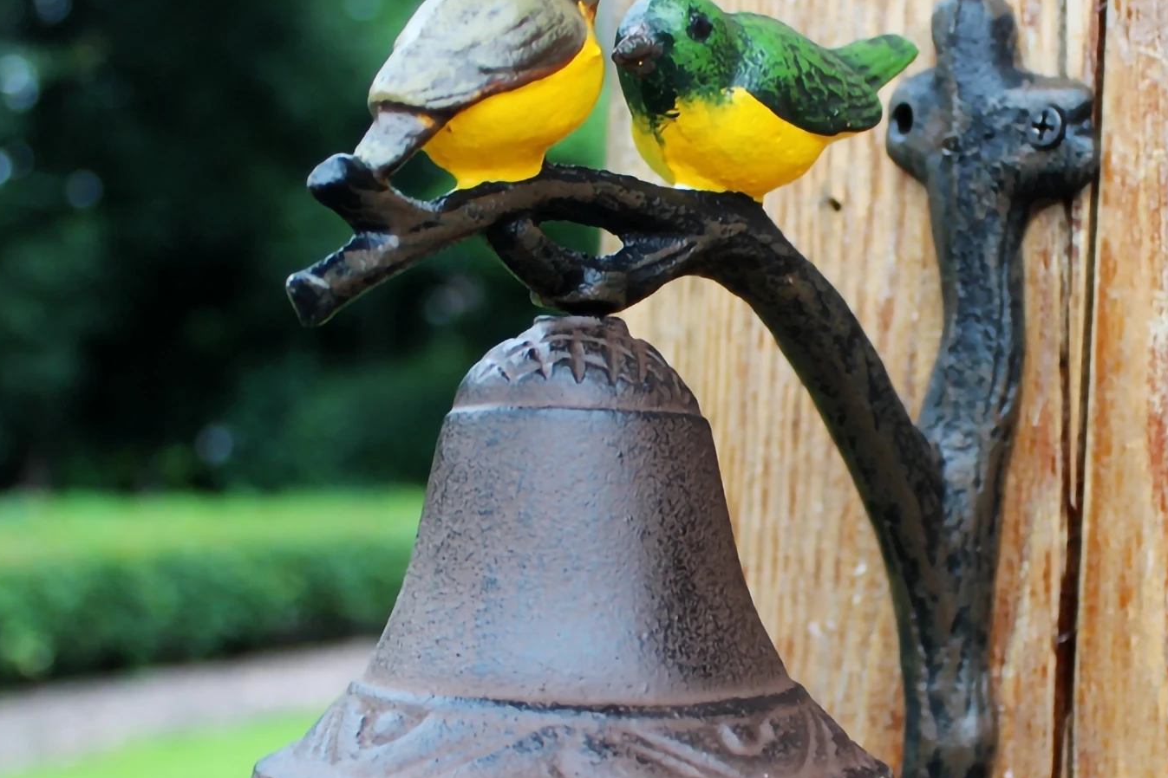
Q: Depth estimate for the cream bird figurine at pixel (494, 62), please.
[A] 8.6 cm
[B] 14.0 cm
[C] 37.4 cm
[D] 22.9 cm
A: C
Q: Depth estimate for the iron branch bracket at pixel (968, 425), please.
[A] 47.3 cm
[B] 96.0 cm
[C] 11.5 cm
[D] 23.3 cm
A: A
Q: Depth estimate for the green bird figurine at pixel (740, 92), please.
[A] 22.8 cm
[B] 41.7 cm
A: B
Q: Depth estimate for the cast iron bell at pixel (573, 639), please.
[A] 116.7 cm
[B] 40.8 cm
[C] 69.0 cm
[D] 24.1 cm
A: B
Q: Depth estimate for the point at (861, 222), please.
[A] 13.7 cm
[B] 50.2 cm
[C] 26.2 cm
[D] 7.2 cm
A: B
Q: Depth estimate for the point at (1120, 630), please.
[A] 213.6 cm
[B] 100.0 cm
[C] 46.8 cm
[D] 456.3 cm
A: C
